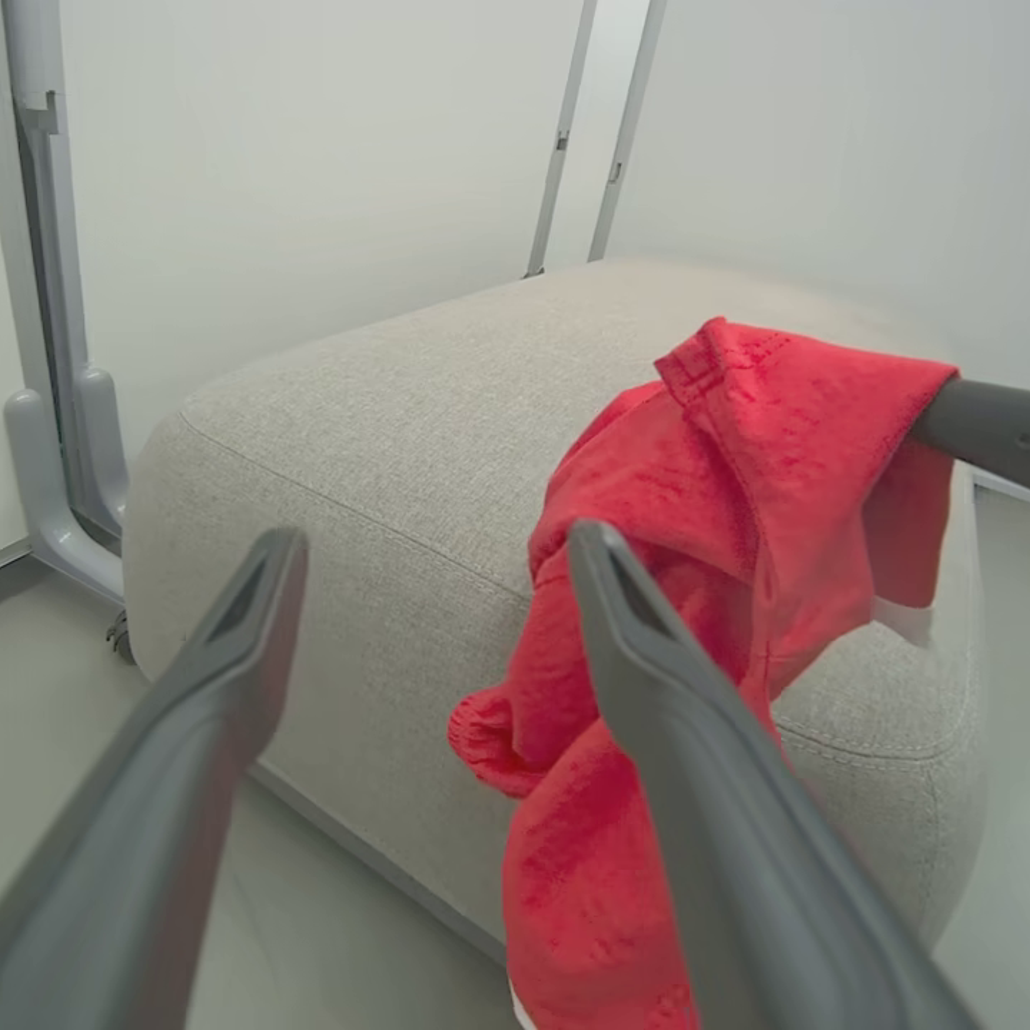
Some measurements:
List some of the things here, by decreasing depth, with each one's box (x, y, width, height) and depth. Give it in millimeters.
white partition board: [62, 0, 519, 455], 804 mm
beige fabric ottoman: [123, 262, 860, 692], 430 mm

